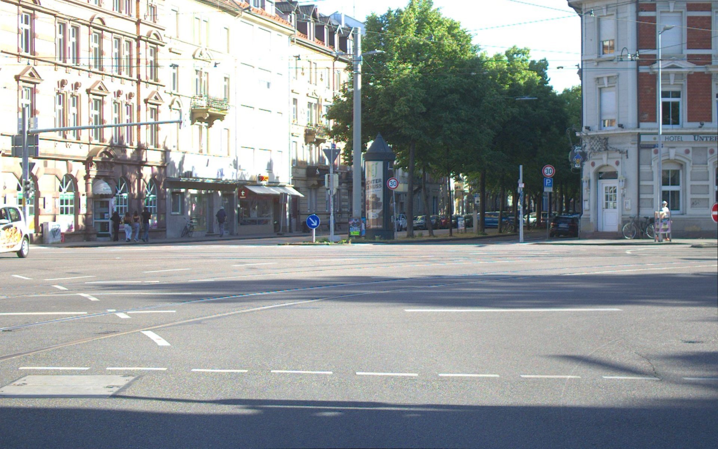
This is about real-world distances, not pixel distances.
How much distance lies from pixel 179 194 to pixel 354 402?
68252mm

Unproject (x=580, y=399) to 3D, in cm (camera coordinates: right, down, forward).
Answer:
(170, 136, 973)

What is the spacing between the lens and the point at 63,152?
6329cm

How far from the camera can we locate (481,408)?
9.36 meters

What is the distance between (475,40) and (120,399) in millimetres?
61810

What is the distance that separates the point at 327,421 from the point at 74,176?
58.7 meters

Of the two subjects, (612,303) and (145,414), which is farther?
(612,303)

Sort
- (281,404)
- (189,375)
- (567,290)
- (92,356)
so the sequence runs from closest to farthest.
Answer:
(281,404) < (189,375) < (92,356) < (567,290)

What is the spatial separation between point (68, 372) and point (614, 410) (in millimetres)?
4538

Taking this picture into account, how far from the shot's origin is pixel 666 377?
11.2 m

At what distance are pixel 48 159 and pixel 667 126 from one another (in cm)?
2942

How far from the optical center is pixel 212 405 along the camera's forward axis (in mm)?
9195

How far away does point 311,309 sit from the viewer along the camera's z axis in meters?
16.9

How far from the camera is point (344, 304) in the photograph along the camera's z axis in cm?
1765

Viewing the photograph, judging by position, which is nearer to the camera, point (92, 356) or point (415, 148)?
point (92, 356)

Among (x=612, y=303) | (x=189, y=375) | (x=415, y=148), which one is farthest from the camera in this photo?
(x=415, y=148)

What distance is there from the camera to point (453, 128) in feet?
224

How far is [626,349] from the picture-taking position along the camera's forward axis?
12963 mm

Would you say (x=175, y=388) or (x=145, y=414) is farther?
(x=175, y=388)

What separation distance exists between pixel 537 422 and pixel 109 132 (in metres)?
62.7

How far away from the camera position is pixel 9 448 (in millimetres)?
7515

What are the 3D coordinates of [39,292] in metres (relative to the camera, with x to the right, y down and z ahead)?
(-4.95, 1.12, 19.99)

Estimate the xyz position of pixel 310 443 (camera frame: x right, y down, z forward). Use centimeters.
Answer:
(-28, 136, 786)
